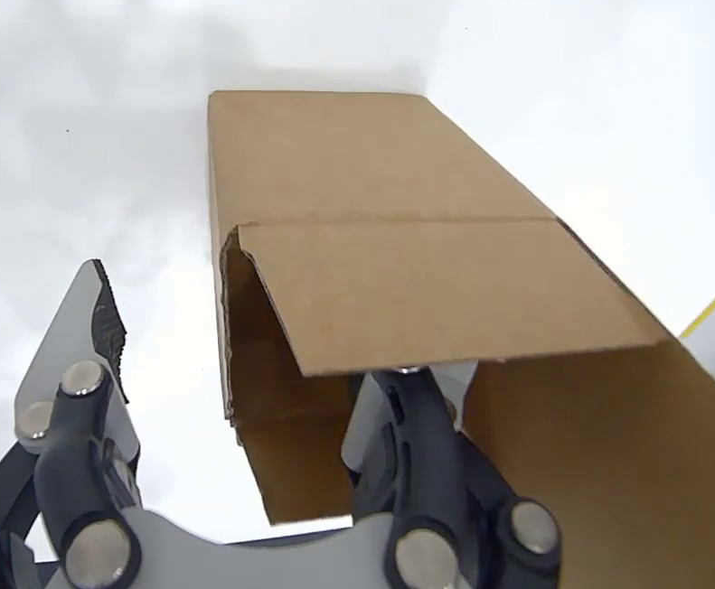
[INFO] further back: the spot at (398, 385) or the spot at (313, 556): spot at (398, 385)
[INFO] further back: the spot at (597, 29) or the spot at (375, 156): spot at (597, 29)
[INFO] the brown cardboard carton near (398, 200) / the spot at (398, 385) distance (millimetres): 44
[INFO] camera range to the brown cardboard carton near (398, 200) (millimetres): 107
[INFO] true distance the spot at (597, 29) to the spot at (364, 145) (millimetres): 117
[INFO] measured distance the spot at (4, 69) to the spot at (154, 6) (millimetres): 53
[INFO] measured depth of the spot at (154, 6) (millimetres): 118
